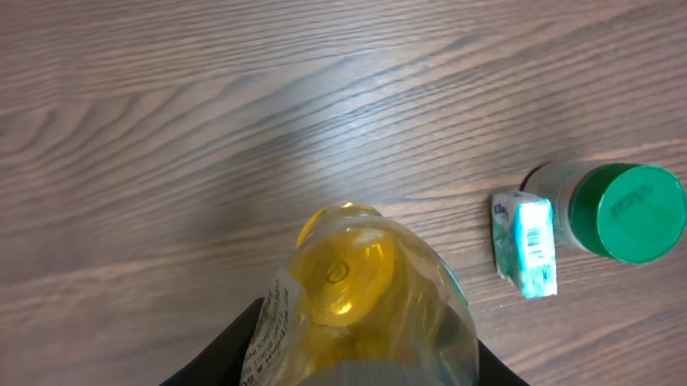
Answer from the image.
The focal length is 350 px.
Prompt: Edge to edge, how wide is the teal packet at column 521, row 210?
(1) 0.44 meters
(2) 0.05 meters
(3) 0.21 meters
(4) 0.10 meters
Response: (2)

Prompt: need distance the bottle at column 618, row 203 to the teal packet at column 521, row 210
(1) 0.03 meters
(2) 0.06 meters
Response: (2)

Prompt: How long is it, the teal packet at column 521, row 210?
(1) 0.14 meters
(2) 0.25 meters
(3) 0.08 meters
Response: (3)

